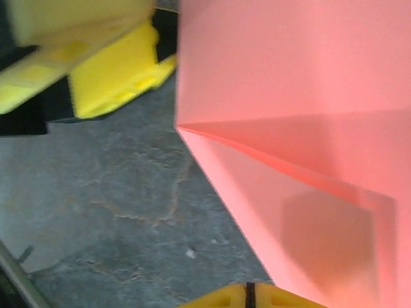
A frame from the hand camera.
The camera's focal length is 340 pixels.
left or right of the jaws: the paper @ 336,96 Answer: right
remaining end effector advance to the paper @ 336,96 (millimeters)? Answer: 46
